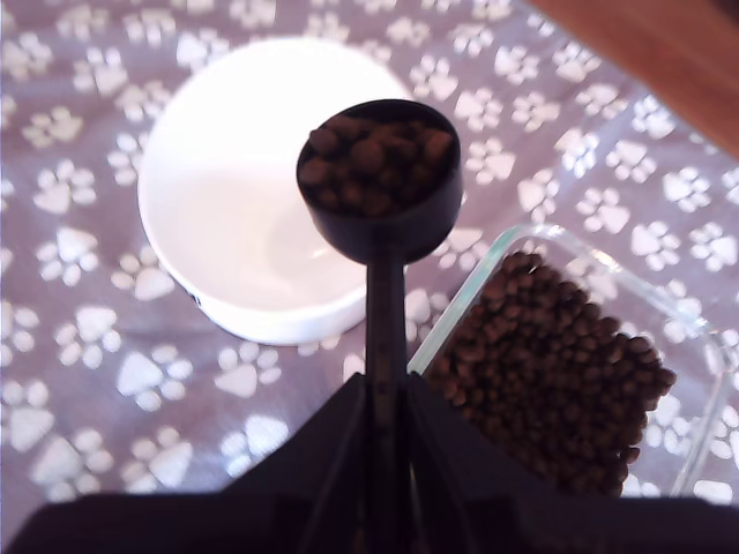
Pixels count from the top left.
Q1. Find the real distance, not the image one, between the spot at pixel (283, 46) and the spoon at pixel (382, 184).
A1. 140 mm

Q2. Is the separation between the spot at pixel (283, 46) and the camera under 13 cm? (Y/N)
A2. N

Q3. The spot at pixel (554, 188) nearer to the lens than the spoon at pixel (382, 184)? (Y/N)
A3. N

